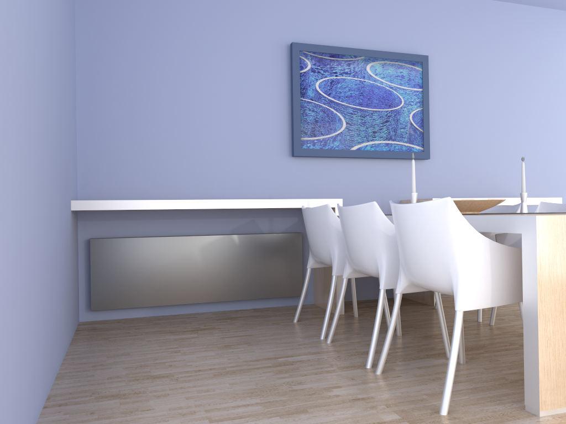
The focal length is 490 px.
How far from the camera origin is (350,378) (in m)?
2.18

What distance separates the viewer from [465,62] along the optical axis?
446cm

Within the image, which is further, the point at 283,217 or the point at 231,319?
the point at 283,217

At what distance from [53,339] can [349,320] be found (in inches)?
74.4

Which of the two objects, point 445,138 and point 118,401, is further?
point 445,138

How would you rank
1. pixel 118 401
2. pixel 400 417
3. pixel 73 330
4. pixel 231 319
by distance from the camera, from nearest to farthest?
1. pixel 400 417
2. pixel 118 401
3. pixel 73 330
4. pixel 231 319

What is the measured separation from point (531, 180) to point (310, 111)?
92.2 inches

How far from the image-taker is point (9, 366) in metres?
1.37

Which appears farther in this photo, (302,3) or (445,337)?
(302,3)

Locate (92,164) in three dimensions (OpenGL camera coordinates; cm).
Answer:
(-135, 34, -348)

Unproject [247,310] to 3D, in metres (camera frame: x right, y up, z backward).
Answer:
(-0.27, -0.76, -3.75)

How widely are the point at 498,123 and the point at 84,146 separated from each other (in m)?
3.60

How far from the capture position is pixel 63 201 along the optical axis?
2.65m

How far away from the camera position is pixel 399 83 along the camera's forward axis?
4171mm

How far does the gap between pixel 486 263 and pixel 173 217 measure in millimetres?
2393

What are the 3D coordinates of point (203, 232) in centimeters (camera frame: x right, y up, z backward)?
(-61, -16, -372)

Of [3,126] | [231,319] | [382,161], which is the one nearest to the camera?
[3,126]

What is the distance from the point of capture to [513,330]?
118 inches

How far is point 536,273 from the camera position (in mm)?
1746

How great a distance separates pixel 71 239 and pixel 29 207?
4.50 feet

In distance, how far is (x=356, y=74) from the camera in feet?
13.3

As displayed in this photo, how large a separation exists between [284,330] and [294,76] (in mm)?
1987

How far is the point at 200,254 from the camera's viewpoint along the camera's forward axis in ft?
11.9
